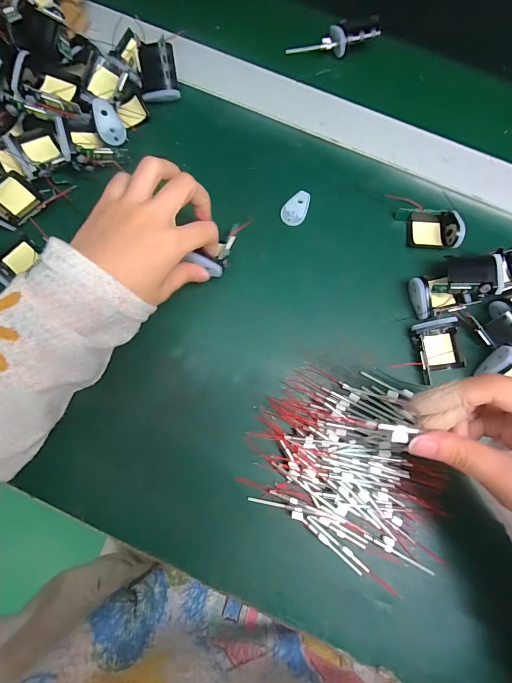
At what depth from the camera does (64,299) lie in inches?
8.43

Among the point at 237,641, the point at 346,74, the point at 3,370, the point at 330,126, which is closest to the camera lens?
the point at 3,370

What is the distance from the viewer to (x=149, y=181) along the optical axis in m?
0.242

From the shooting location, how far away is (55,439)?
0.287m

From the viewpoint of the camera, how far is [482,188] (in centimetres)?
34.3

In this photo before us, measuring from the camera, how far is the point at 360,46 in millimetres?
382

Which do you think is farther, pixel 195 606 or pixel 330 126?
pixel 330 126

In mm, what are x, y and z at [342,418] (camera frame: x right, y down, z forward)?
(69, 62, 287)

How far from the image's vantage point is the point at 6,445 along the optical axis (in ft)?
0.755

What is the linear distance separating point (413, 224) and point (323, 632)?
34.7 centimetres

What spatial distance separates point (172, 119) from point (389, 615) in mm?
470

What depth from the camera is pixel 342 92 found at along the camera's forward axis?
1.332 feet

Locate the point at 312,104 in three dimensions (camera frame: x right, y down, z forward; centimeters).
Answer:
(5.6, -23.4, 35.3)

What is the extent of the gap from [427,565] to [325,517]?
86mm

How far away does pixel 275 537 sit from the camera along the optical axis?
0.278m

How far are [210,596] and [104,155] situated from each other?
38.1 centimetres

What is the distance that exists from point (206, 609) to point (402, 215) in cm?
37.4

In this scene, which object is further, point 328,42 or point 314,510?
point 328,42

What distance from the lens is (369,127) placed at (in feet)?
1.144

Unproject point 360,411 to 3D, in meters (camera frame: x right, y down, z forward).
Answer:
(0.087, 0.058, 0.298)

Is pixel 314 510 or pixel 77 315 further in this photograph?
pixel 314 510

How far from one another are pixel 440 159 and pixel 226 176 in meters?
0.208

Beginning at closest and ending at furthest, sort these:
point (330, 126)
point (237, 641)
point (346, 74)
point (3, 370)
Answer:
point (3, 370), point (237, 641), point (330, 126), point (346, 74)
